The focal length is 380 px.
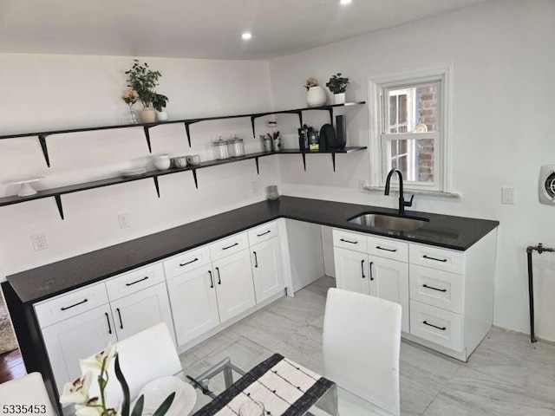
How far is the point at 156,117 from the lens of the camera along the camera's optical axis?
10.3 ft

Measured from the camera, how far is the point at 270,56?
148 inches

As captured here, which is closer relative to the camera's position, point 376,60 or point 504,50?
point 504,50

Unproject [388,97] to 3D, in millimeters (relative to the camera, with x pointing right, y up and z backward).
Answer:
(942, 942, -3207)

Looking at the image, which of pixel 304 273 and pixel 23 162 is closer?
pixel 23 162

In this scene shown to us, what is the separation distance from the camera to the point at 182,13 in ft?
6.63

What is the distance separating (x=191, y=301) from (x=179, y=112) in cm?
165

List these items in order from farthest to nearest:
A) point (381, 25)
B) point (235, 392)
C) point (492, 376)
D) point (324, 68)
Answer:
1. point (324, 68)
2. point (381, 25)
3. point (492, 376)
4. point (235, 392)

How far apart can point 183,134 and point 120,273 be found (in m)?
1.41

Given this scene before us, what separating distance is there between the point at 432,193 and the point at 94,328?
8.71ft

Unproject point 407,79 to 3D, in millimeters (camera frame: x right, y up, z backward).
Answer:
(1022, 1015, -2969)

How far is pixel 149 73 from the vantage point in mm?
2984

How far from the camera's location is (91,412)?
0.97m

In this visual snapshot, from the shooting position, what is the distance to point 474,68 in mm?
2625

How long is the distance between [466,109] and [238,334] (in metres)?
2.49

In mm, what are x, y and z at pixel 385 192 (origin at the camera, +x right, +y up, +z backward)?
(857, 121, -2990)

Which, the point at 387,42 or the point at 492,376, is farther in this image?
the point at 387,42

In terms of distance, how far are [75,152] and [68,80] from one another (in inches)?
20.5

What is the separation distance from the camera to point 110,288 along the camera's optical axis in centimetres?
249

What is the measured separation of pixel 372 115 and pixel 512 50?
110 centimetres

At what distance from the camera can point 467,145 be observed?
2.77m

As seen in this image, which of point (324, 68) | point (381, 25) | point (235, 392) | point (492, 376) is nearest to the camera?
point (235, 392)

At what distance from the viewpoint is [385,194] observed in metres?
3.00
